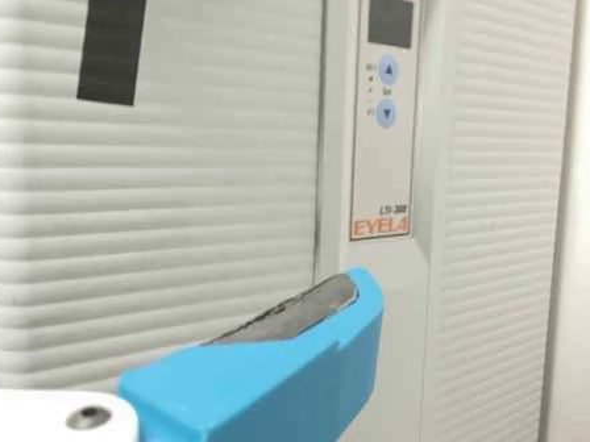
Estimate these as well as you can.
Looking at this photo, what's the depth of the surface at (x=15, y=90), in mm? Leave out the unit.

168

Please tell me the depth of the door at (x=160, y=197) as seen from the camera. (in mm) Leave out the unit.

196

